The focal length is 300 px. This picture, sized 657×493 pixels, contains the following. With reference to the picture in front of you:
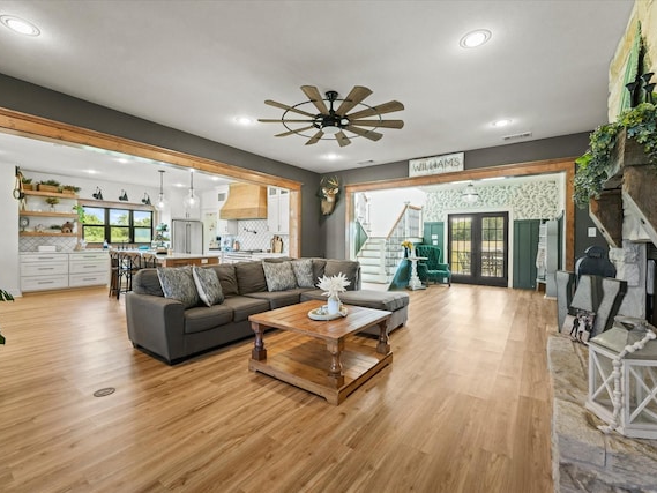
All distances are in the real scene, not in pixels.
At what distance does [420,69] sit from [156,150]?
3.50m

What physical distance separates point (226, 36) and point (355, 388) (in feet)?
9.81

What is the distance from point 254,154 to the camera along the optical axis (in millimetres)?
5539

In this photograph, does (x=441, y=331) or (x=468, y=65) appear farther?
(x=441, y=331)

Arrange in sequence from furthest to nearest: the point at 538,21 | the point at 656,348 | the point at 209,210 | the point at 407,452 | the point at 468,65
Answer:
1. the point at 209,210
2. the point at 468,65
3. the point at 538,21
4. the point at 407,452
5. the point at 656,348

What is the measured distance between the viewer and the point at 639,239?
207 cm

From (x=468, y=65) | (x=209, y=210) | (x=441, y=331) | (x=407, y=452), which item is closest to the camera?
(x=407, y=452)

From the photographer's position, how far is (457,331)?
13.5 feet

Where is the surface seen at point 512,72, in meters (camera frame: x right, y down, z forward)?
(1.70, -1.62, 2.88)

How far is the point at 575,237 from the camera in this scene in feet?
15.4

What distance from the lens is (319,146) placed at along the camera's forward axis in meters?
5.11

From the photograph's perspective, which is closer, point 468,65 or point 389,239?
point 468,65

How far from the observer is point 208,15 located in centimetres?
214

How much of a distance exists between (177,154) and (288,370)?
3487mm

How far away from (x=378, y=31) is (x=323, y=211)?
15.7ft

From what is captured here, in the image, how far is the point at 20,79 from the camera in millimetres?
2963

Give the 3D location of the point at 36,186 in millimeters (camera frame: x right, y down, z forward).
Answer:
(-6636, -1360, 6710)

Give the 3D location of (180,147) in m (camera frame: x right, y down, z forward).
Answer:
(-2.18, -1.45, 4.40)

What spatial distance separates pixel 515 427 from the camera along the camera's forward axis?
2064 millimetres

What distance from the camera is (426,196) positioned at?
365 inches

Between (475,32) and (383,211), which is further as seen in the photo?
(383,211)

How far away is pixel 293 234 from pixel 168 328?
3.91 meters

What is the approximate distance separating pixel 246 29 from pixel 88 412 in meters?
3.04
